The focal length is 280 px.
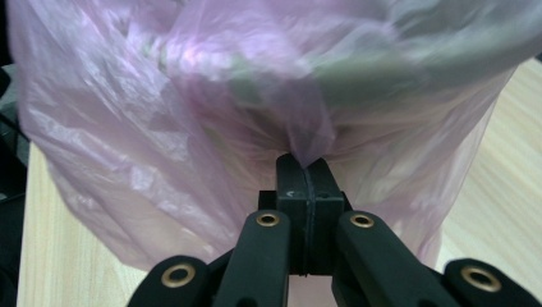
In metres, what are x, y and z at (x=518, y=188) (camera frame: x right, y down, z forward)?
(0.233, 0.033, 0.259)

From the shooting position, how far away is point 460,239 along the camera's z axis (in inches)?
9.27

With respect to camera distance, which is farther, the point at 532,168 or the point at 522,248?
the point at 532,168

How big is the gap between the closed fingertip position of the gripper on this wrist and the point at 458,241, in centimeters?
20.6

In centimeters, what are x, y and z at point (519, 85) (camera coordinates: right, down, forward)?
(29.7, -8.2, 33.0)

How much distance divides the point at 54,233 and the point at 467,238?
0.36 metres

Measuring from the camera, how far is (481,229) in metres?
0.24

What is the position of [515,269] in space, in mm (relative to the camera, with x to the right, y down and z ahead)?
(197, 93, 222)

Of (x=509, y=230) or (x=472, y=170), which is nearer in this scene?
(x=509, y=230)

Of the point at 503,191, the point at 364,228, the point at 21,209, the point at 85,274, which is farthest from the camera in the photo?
the point at 21,209

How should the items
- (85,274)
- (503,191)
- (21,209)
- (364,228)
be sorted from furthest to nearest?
(21,209) → (503,191) → (85,274) → (364,228)

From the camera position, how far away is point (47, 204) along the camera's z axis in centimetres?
26.5

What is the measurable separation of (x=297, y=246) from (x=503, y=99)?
1.204 feet

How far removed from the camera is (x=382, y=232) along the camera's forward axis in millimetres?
66

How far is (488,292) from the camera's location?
4.9 centimetres

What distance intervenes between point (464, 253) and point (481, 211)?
46 mm

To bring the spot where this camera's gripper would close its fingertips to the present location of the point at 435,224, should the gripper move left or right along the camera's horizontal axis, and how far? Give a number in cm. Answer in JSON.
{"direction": "right", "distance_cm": 13.4}

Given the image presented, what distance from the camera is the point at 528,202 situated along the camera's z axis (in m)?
0.25

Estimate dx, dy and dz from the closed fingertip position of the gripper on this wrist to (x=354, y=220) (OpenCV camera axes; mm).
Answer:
(13, 11, -41)

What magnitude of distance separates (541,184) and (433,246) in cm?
13.0

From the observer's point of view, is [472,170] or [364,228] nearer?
[364,228]

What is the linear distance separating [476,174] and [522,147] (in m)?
0.07

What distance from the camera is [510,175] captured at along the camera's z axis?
26.6cm

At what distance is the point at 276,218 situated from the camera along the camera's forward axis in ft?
0.23

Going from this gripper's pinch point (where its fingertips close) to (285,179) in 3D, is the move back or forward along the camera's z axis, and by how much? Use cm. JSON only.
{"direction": "back", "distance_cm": 2.6}

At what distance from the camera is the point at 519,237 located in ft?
0.77

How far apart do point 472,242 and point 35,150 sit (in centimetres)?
43.9
